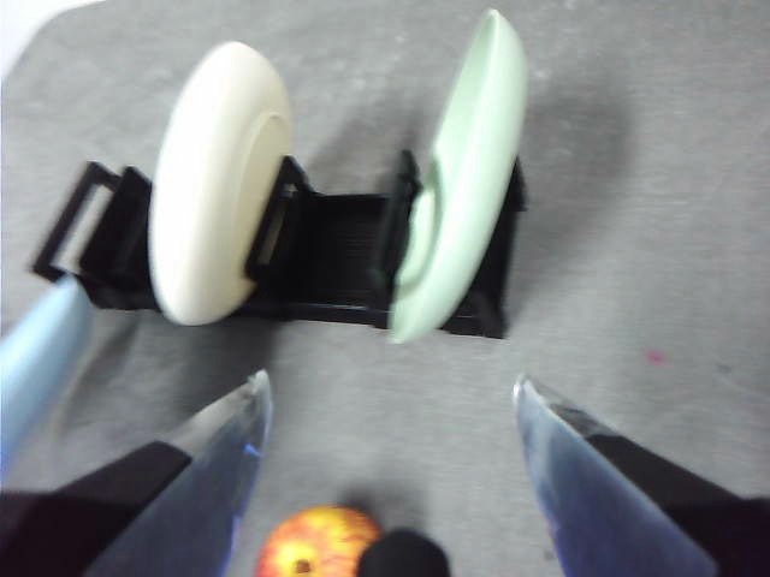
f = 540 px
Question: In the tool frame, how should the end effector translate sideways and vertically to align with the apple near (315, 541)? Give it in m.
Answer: Left by 0.042 m / down by 0.159 m

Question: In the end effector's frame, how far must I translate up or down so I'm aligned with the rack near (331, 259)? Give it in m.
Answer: Down by 0.070 m

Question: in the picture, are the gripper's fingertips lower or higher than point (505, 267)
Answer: Lower

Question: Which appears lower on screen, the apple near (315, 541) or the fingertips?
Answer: The apple near (315, 541)

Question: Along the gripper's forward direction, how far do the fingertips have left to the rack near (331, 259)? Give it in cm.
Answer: ~31.5 cm

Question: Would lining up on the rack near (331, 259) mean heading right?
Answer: No

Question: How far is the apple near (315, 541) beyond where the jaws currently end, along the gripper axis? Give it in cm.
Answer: ~10.6 cm

